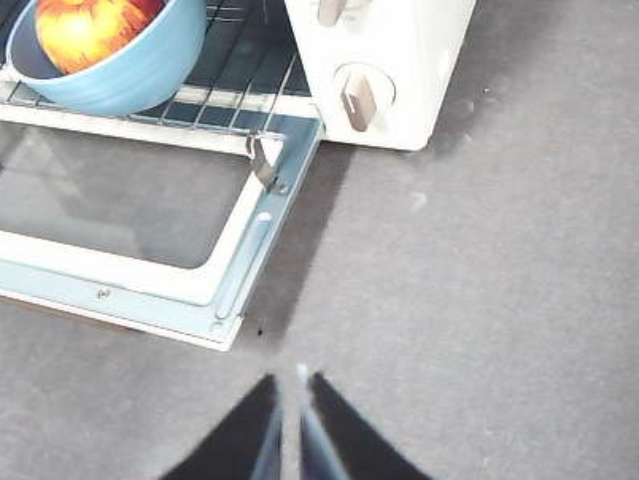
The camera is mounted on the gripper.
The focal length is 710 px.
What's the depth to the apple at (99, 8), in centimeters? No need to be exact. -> Approximately 38 centimeters.
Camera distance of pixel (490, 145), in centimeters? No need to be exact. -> It's about 47 centimeters away.
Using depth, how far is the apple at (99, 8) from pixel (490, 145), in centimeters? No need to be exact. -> Estimated: 25 centimeters.
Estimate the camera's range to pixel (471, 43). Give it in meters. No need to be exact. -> Around 0.53 meters.
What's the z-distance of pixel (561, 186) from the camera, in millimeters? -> Approximately 444 millimeters.
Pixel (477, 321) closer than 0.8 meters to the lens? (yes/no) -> yes
